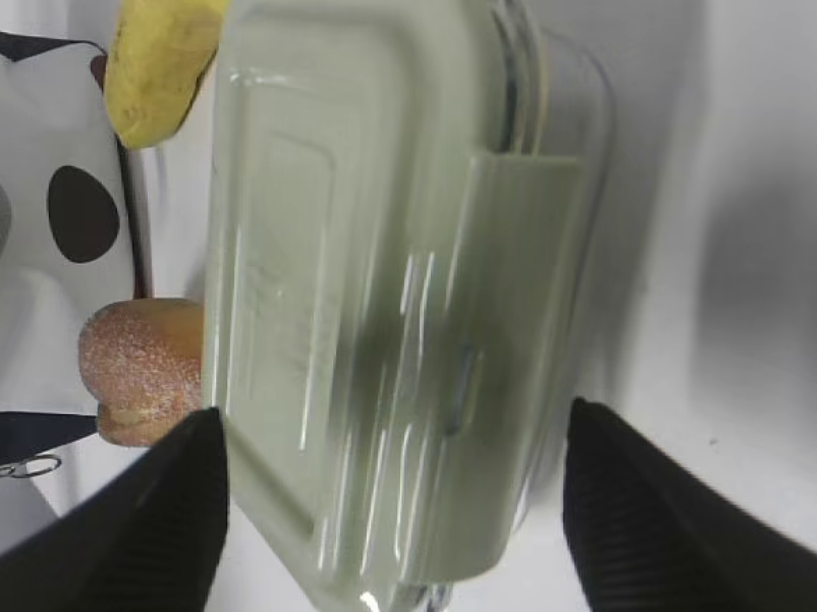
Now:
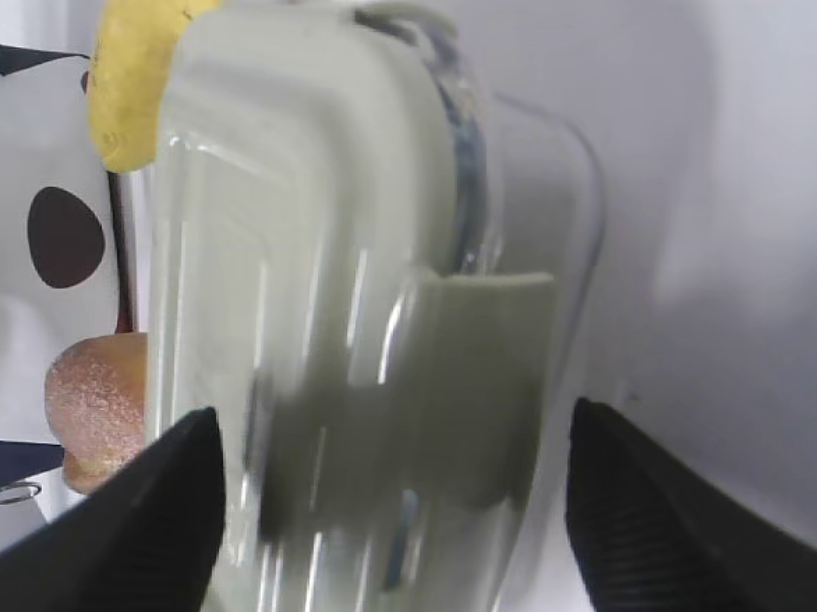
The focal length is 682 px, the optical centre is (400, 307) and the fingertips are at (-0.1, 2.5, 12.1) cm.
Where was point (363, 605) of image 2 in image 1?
[427, 452]
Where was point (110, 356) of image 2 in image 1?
[143, 312]
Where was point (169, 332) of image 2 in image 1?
[229, 257]
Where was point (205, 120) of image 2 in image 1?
[267, 54]
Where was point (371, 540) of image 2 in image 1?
[436, 390]
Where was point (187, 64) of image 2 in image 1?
[248, 8]
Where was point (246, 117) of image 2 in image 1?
[312, 42]
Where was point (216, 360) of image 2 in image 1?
[278, 271]
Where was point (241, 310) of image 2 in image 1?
[307, 219]
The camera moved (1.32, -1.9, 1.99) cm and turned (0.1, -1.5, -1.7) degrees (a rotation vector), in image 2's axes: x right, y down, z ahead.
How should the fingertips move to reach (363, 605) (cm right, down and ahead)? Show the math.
Same point in image 1: (427, 452)
Lens distortion: small
With the camera's turn undone = (427, 452) rotated by (-0.1, 1.5, 1.7) degrees = (441, 454)
Parallax in y = 454 - 605 = -151 px
Pixels from centre = 454 - 307 = 147 px
Depth = (focal length * move down - pixels from centre * move ahead) / parallax = (682 * (-1.9) - 147 * 1.99) / (-151) = (-1295.8 - 292.53) / (-151) = -1588.33 / (-151) = 10.5 cm
Right of the camera = (x - centre x) * depth / focal length = (363 - 400) * 10.5 / 682 = -0.6 cm
Down from the camera = (y - centre y) * depth / focal length = (605 - 307) * 10.5 / 682 = 4.6 cm
Offset = (right, down, depth) - fingertips = (-0.6, 4.6, 10.5) - (-0.1, 2.5, 12.1) = (-0.5, 2.1, -1.6) cm
Is that point where the fingertips would close? maybe
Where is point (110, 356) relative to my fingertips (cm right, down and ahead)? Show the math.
Same point in image 1: (143, 312)
Lens distortion: small
With the camera's turn undone = (143, 312) rotated by (-0.1, 1.5, 1.7) degrees = (163, 306)
Parallax in x = 163 - 110 = 53 px
Pixels from centre = 163 - 400 = -237 px
Depth = (focal length * move right - pixels from centre * move ahead) / parallax = (682 * 1.32 - (-237) * 1.99) / 53 = (900.24 - (-471.63)) / 53 = 1371.87 / 53 = 25.9 cm
Right of the camera = (x - centre x) * depth / focal length = (110 - 400) * 25.9 / 682 = -11.0 cm
Down from the camera = (y - centre y) * depth / focal length = (356 - 307) * 25.9 / 682 = 1.9 cm
Offset = (right, down, depth) - fingertips = (-11.0, 1.9, 25.9) - (-0.1, 2.5, 12.1) = (-10.9, -0.6, 13.8) cm
Is that point where the fingertips would close? no
